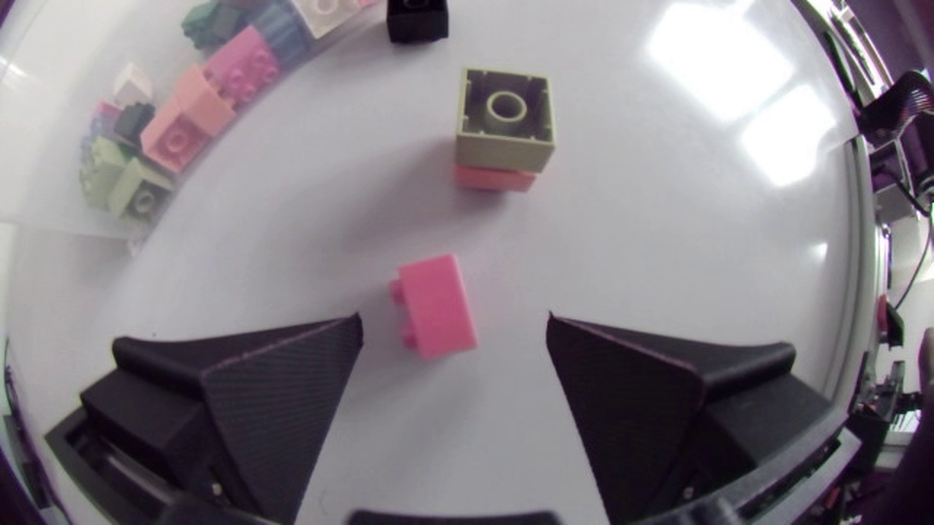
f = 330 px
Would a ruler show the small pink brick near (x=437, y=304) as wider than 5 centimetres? No.
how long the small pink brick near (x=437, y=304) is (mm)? ~31 millimetres.
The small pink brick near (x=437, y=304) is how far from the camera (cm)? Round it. ~10 centimetres.
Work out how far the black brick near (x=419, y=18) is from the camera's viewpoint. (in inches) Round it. ~5 inches.
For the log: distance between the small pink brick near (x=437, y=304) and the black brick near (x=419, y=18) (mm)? ~137 millimetres.
